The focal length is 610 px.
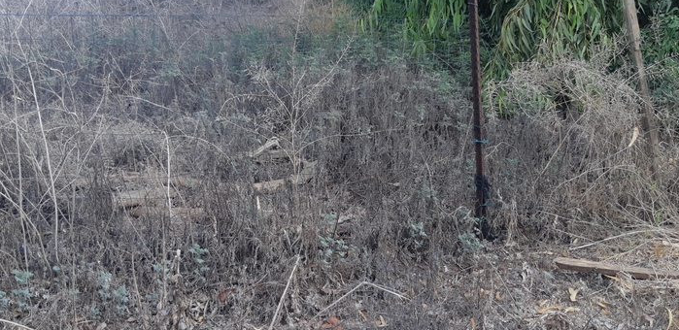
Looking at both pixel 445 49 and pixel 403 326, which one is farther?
pixel 445 49

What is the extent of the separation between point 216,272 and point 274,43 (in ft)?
11.8

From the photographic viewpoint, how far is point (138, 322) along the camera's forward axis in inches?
129

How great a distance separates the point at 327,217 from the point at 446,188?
1.01 meters

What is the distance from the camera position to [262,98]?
5669 millimetres

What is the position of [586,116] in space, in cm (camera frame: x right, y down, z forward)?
(188, -37, 472)

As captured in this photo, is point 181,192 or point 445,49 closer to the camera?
point 181,192

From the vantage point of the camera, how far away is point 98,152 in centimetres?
430

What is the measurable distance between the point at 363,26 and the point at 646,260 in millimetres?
3863

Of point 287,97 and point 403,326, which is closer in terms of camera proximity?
point 403,326

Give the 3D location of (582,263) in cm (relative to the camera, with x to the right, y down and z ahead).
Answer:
(154, 62, 394)

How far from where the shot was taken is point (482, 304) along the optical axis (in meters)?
3.40

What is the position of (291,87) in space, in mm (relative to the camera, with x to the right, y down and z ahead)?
(-406, -658, 5200)

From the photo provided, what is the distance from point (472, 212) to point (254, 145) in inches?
70.3

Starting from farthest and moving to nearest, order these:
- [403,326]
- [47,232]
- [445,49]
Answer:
[445,49] > [47,232] > [403,326]

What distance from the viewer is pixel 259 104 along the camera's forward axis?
575cm

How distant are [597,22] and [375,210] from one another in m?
2.98

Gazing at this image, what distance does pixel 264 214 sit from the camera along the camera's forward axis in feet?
12.7

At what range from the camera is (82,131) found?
4.04m

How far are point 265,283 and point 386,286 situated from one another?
0.71 meters

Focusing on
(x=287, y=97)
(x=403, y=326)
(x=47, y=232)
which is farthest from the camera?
(x=287, y=97)

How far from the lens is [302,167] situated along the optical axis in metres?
4.74

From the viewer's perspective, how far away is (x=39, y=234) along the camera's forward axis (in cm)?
342
